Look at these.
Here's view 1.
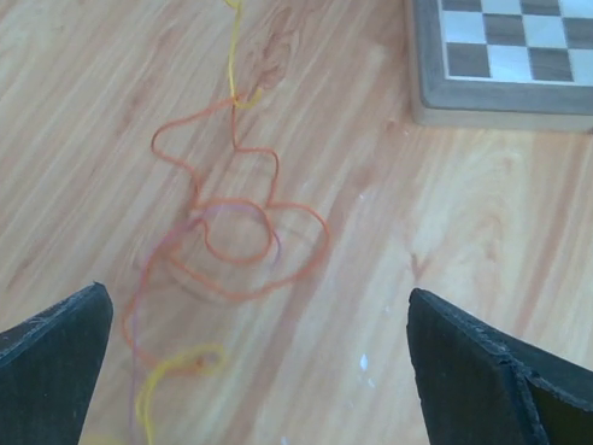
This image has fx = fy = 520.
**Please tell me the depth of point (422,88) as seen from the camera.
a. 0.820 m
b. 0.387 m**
b

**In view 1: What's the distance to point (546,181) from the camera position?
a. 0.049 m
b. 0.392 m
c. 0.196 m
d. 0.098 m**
b

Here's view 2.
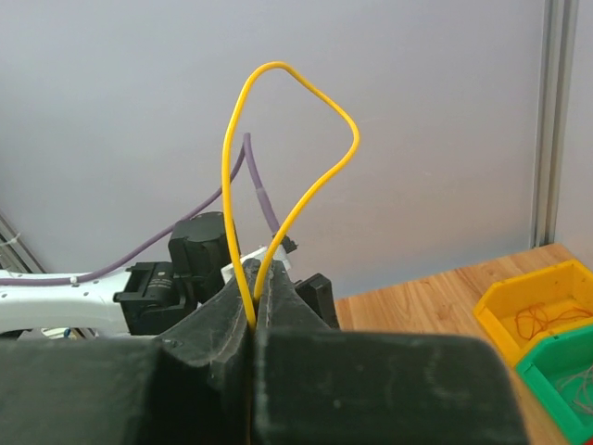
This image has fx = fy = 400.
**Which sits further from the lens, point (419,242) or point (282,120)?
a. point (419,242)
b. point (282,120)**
a

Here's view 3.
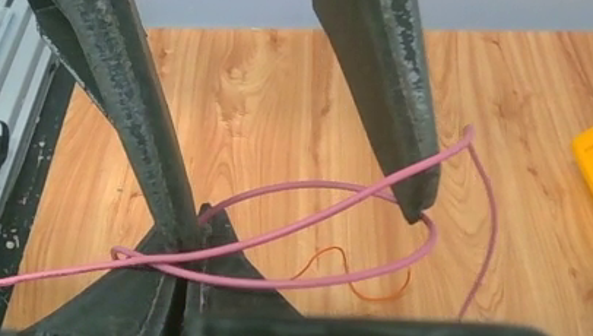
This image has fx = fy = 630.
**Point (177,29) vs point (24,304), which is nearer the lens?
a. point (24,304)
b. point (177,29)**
a

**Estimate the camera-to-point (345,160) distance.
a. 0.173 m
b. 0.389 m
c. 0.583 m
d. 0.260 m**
c

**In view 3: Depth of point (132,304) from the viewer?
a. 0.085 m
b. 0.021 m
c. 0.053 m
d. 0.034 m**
a

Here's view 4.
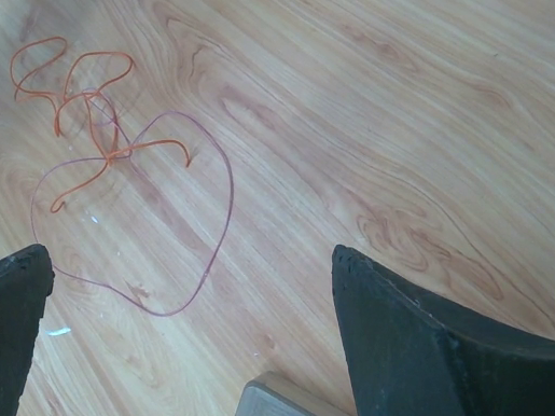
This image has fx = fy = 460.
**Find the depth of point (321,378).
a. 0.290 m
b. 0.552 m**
a

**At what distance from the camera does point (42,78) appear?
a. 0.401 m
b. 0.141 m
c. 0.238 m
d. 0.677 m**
a

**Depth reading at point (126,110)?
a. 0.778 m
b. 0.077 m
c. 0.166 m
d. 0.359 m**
d

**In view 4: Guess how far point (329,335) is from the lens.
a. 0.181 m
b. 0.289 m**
b

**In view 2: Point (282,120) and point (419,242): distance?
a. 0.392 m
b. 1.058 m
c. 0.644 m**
a

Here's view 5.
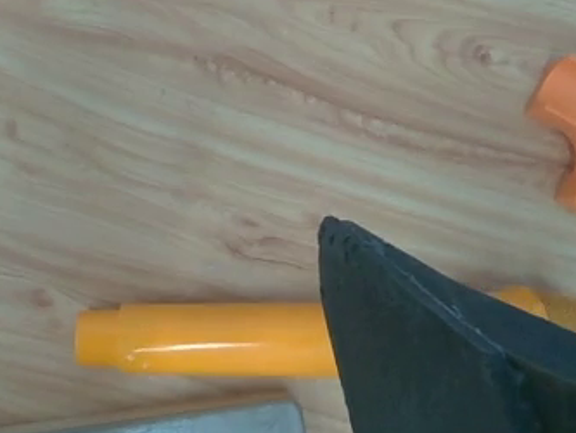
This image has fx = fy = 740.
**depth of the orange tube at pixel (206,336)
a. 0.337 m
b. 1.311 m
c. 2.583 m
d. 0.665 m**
a

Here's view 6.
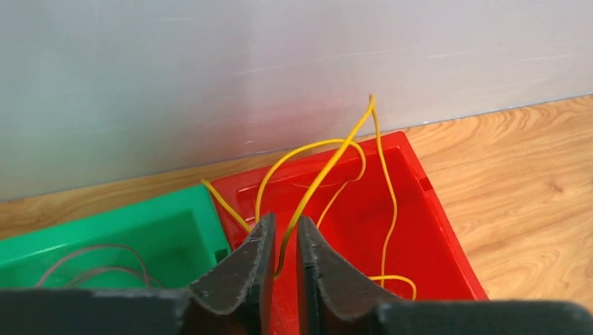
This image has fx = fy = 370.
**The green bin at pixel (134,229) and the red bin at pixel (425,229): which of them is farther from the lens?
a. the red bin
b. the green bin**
a

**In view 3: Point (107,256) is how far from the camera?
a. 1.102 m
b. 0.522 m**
b

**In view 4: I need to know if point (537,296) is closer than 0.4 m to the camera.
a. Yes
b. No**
a

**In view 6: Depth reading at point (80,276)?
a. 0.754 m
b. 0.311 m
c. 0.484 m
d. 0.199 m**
d

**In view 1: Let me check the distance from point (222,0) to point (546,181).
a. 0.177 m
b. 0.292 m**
b

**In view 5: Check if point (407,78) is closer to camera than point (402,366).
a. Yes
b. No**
b

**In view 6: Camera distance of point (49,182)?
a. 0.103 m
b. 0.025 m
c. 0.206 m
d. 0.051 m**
c

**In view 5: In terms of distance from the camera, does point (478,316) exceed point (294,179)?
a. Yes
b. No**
b

